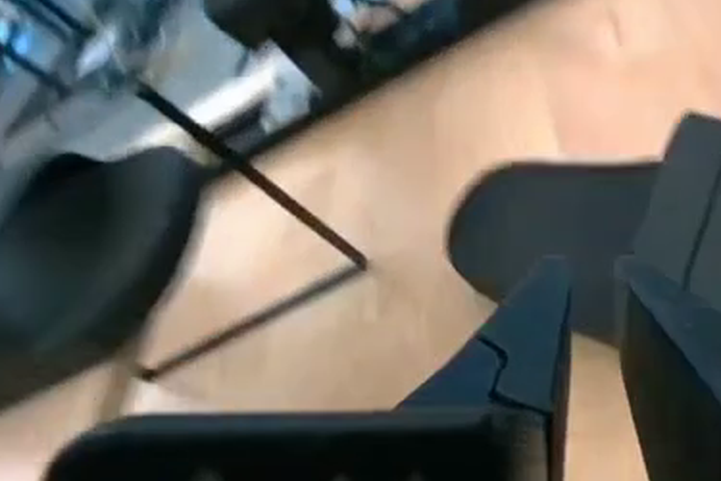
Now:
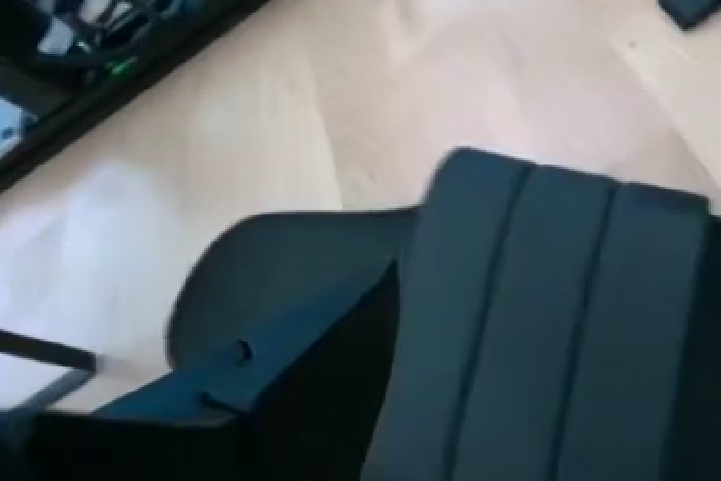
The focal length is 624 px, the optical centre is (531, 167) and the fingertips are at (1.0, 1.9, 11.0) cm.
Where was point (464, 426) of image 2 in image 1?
[685, 299]
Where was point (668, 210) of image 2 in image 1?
out of view
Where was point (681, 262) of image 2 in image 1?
out of view
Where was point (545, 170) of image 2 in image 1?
out of view
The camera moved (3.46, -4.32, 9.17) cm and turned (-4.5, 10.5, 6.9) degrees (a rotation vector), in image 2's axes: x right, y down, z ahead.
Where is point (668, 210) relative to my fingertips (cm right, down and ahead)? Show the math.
Match in image 1: out of view, so can't triangulate
Depth ≈ 15.7 cm
Right of the camera = (x − centre x) × depth ÷ focal length = (668 − 531) × 15.7 ÷ 624 = 3.4 cm
Down from the camera = (y − centre y) × depth ÷ focal length = (210 − 167) × 15.7 ÷ 624 = 1.1 cm
From the fingertips = (right, down, depth) − fingertips = (3.4, 1.1, 15.7) − (1.0, 1.9, 11.0) = (2.4, -0.8, 4.7) cm
If I closed now, would that point be between the fingertips? no
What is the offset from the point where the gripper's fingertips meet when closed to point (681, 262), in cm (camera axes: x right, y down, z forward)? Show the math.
Match in image 1: out of view, so can't triangulate
Depth ≈ 15.1 cm
Right of the camera = (x − centre x) × depth ÷ focal length = (681 − 531) × 15.1 ÷ 624 = 3.6 cm
Down from the camera = (y − centre y) × depth ÷ focal length = (262 − 167) × 15.1 ÷ 624 = 2.3 cm
From the fingertips = (right, down, depth) − fingertips = (3.6, 2.3, 15.1) − (1.0, 1.9, 11.0) = (2.6, 0.4, 4.1) cm
If I closed now, would that point be between the fingertips? no
